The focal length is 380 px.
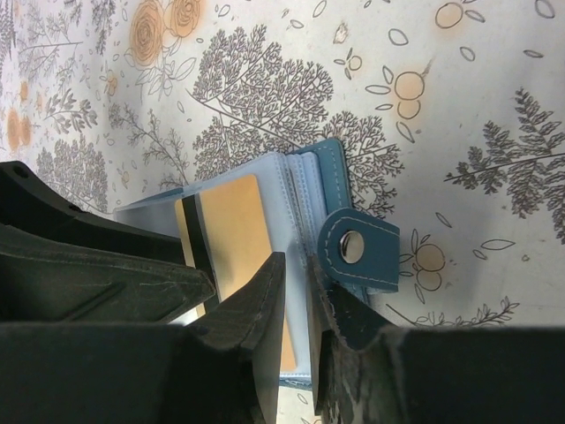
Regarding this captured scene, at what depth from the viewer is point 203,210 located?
0.184m

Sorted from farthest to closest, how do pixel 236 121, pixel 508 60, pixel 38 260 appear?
pixel 236 121 → pixel 38 260 → pixel 508 60

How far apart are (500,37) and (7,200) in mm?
219

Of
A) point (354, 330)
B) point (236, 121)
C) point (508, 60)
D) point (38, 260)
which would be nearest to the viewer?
point (354, 330)

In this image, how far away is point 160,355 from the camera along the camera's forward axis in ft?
0.107

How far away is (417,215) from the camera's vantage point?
132mm

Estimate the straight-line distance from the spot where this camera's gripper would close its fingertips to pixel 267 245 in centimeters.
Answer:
1.9

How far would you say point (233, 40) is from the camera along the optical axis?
0.187 m

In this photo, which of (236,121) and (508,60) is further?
(236,121)

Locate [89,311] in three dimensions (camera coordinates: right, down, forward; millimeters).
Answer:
(-79, 41, 159)

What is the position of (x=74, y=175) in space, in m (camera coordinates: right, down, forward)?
(-0.172, -0.030, 0.322)

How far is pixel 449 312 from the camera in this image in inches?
4.97

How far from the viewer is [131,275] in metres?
0.159

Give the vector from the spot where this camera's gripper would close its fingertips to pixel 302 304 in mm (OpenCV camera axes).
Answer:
(3, 17, 5)

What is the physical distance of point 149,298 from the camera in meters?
0.161

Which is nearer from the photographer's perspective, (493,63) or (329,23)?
(493,63)

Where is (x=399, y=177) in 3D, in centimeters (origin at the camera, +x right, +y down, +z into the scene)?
(4.2, -1.2, 13.5)

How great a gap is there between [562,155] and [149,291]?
0.503ft

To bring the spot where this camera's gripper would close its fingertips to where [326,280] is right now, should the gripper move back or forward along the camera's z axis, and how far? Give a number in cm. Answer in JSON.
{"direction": "back", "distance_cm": 3.5}

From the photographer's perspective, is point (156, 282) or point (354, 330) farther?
point (156, 282)

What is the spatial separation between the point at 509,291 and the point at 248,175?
0.106 m

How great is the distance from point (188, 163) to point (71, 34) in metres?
0.187

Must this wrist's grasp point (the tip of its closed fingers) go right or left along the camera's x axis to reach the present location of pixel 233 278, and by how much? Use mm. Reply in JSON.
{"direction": "left", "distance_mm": 28}

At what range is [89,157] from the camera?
0.301 m

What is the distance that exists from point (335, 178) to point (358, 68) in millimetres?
42

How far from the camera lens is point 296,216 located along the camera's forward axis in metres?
0.152

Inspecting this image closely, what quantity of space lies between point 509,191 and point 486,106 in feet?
0.089
